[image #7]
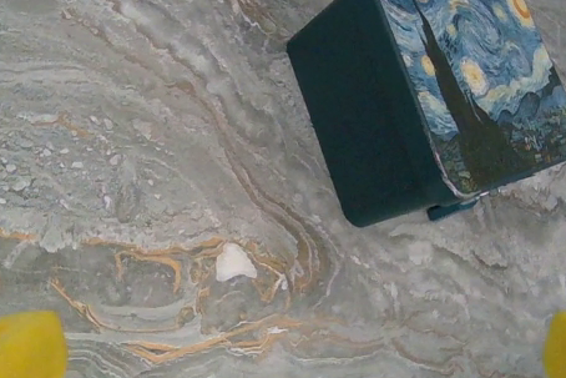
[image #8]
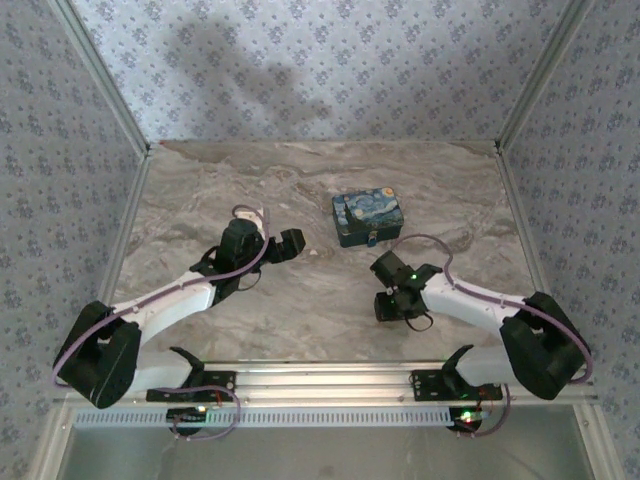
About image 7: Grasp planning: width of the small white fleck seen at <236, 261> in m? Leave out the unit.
0.017
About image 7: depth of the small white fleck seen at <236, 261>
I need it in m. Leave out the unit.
0.231
